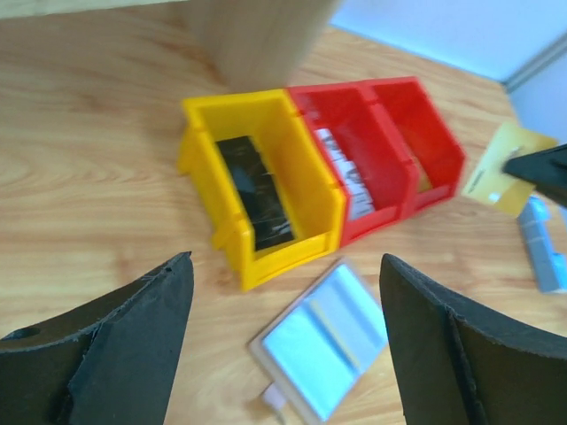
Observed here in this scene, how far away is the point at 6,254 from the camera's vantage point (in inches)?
12.09

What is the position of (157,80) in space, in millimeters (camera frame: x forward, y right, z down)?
(443, -145, -152)

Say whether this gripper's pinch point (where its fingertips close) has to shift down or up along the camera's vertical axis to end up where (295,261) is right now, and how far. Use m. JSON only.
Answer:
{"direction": "down", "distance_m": 0.030}

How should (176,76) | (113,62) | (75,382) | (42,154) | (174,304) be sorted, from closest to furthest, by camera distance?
(75,382) → (174,304) → (42,154) → (113,62) → (176,76)

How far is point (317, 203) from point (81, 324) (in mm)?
334

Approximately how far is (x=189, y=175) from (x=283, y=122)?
11.5 centimetres

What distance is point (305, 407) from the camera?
0.357 meters

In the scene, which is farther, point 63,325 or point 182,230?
point 182,230

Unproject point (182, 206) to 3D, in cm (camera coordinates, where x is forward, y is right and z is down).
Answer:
(39.0, -10.2, -0.6)

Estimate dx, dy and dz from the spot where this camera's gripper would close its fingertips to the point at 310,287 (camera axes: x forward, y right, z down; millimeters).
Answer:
(265, 28, 62)

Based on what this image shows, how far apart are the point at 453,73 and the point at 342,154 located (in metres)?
0.424

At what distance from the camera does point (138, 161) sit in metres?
0.390

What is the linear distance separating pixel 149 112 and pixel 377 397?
1.281 ft

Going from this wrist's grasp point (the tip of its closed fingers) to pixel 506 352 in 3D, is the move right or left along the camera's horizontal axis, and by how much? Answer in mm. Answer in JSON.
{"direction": "right", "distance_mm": 37}

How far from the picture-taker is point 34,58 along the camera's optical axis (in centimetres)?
38.9

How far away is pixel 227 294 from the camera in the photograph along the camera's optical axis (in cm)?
37.2

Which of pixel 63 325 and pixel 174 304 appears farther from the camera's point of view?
pixel 174 304

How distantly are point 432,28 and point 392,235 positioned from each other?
1.466 ft

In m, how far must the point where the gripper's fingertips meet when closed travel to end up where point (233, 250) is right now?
0.211

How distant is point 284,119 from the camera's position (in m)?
0.410

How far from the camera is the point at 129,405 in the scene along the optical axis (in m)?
0.090

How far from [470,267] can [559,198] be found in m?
0.226

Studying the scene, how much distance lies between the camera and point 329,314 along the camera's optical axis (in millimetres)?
401

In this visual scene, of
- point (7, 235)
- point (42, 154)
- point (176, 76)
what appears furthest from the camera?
point (176, 76)

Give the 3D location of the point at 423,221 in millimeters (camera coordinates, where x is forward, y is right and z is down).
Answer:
(542, 200, 14)

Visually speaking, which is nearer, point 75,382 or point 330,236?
point 75,382

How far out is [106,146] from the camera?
0.382m
